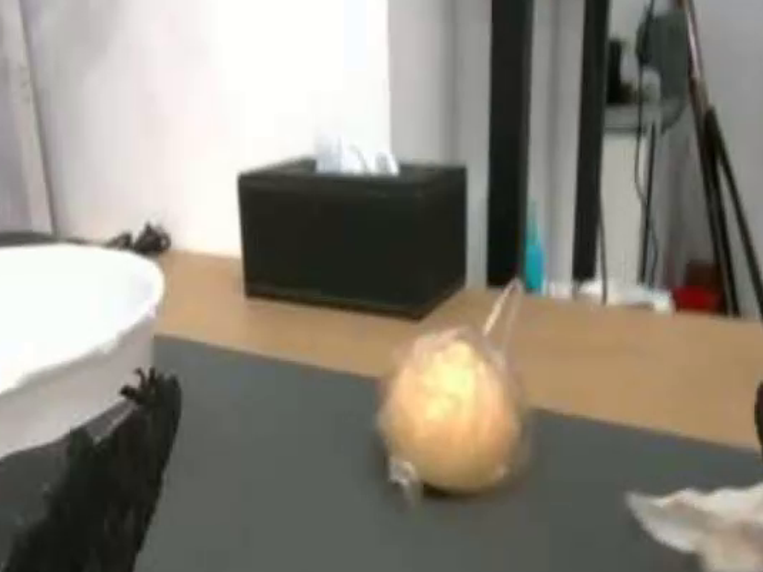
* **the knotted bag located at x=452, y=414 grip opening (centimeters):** 8
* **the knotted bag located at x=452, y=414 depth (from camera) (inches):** 15
